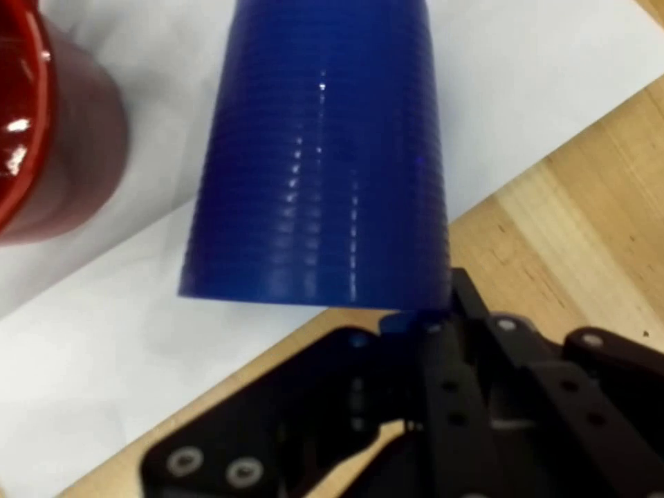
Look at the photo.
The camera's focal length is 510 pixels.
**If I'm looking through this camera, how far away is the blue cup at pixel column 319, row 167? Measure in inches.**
It's roughly 4.7 in from the lens.

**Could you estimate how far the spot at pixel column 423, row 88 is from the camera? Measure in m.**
The depth is 0.143 m.

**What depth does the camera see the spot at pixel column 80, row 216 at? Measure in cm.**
19.2 cm or so.

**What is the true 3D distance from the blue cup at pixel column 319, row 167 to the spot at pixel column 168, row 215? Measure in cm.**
I get 10.6 cm.

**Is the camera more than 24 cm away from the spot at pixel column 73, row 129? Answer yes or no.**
No.

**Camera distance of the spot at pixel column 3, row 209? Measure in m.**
About 0.131 m.

